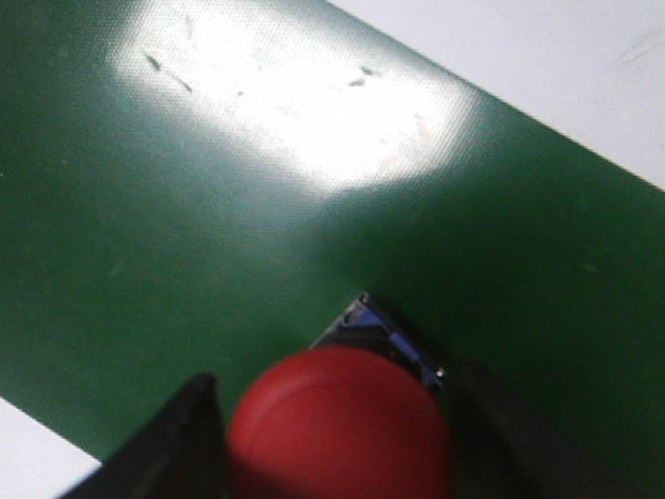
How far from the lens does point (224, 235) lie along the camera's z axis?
17.0 cm

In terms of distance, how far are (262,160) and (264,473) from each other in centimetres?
9.7

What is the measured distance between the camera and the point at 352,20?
0.536 feet

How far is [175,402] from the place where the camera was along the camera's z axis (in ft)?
0.324

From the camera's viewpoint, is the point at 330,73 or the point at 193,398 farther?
the point at 330,73

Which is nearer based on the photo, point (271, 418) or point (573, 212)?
point (271, 418)

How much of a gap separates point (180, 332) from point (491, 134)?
102 millimetres

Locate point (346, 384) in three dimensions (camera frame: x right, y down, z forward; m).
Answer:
(0.002, 0.021, 0.093)

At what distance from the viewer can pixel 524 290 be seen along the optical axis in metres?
0.163

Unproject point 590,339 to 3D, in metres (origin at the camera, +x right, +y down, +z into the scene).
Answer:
(0.069, 0.024, 0.162)

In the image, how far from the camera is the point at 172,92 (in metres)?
0.170

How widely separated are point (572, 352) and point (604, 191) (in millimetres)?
43

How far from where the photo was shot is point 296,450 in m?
0.089

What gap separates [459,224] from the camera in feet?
0.536

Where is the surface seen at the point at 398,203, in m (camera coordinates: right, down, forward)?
(0.018, -0.013, 0.165)

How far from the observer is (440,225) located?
164 mm

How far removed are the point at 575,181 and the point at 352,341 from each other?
2.88 inches

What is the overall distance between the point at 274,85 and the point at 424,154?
4.5cm

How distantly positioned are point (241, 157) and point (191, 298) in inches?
1.66

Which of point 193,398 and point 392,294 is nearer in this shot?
point 193,398

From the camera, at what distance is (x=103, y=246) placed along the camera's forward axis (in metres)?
0.174
